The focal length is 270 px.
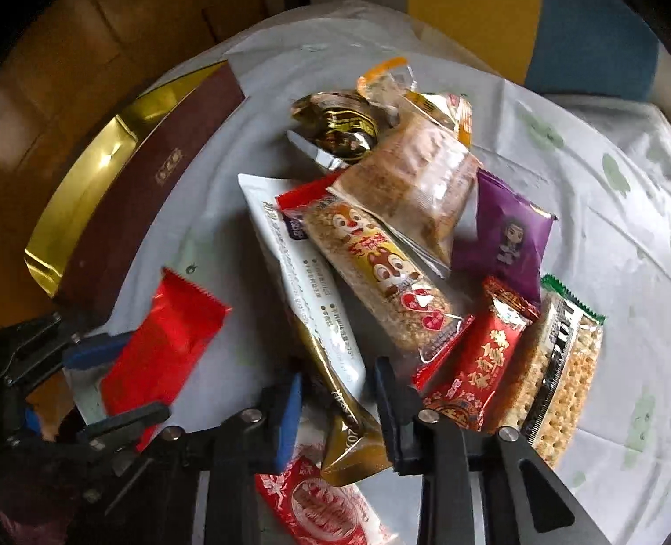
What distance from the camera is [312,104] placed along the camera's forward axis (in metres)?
0.165

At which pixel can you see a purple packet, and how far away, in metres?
(503, 241), 0.113 metres

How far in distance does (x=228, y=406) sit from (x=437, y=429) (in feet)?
0.345

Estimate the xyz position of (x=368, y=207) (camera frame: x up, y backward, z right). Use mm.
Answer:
(32, -132, 16)

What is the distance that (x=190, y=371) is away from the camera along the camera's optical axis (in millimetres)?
120

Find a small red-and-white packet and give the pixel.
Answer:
[327, 509]

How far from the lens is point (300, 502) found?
83 millimetres

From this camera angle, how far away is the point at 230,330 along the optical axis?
5.34 inches

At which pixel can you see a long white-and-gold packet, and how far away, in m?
[314, 316], 0.107 m

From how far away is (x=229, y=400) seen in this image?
120 millimetres

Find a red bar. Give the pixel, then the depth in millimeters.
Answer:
(476, 364), 100 millimeters

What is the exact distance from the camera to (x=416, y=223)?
12.9 cm

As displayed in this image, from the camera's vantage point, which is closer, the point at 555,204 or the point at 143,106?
the point at 555,204

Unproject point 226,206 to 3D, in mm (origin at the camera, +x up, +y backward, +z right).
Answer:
(47, -172, -75)

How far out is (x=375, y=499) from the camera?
0.300 ft

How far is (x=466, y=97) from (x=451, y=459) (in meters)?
0.279

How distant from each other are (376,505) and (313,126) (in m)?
0.219

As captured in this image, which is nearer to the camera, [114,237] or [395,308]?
[395,308]

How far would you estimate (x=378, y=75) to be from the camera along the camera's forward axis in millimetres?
164

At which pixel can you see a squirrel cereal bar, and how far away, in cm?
(380, 268), 11.4 cm

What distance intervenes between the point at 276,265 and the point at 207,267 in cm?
5.9
